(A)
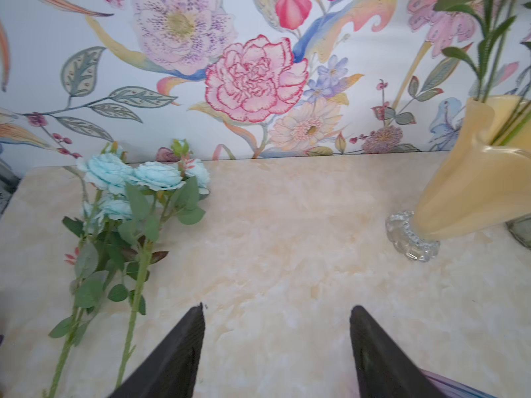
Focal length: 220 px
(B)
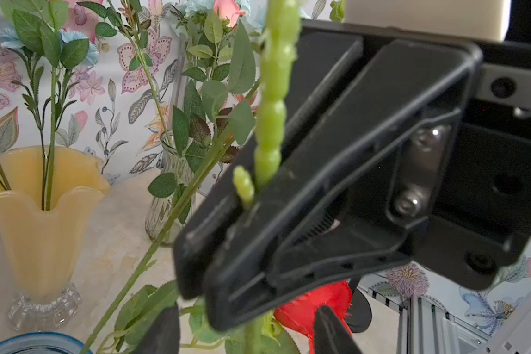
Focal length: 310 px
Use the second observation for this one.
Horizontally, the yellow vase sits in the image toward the left.
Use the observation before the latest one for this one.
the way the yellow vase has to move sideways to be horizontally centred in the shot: left.
